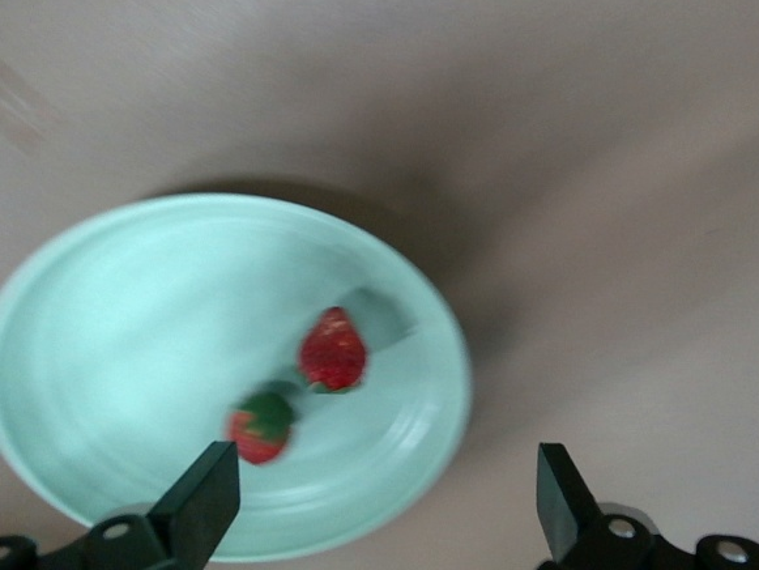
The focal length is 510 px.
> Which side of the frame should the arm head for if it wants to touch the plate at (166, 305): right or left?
left
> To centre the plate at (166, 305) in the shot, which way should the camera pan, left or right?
left
